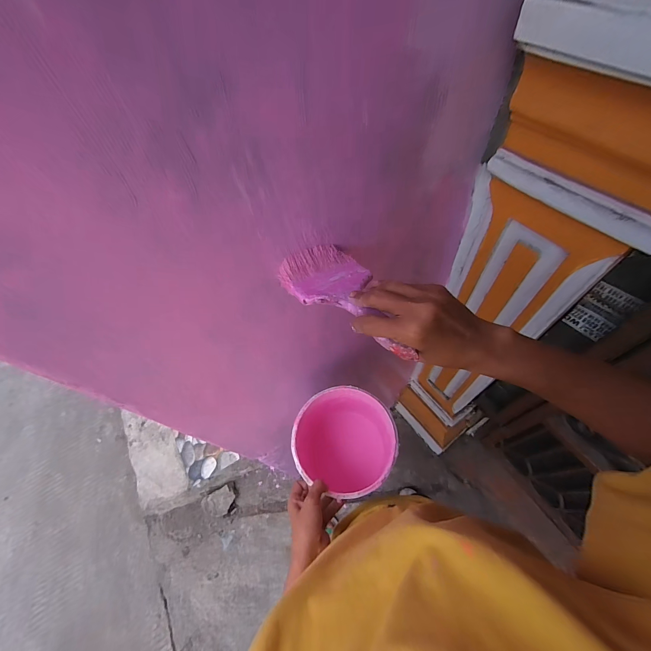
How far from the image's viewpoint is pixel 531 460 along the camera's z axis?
110.9 cm

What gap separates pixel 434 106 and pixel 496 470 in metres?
1.36

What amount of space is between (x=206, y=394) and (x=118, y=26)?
15.87 inches

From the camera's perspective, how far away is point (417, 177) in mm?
407

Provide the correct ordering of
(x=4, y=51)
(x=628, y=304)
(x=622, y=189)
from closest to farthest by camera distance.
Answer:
1. (x=4, y=51)
2. (x=622, y=189)
3. (x=628, y=304)

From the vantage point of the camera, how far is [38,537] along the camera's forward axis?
4.446 ft

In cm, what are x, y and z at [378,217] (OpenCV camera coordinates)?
(7.2, -14.8, 41.5)

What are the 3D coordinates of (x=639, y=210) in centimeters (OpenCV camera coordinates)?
(34.4, -12.6, 33.4)

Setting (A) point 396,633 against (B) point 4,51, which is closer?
(B) point 4,51

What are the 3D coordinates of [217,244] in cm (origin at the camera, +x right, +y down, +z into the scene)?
(-10.6, -7.9, 29.8)

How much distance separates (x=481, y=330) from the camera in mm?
275

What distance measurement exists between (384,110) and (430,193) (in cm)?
17.8

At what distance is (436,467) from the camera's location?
4.449ft

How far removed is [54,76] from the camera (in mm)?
166

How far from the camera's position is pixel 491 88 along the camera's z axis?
0.37 m

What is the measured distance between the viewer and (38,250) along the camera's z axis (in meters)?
0.21

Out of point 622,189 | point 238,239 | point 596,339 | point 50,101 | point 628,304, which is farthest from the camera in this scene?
point 596,339

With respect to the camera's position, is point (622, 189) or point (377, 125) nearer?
point (377, 125)

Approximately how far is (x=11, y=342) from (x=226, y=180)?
0.721 ft

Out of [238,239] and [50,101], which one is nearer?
[50,101]

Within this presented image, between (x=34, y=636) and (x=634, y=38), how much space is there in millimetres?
2191

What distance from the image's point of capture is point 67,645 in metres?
1.16

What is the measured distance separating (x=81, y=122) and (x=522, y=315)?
650 mm
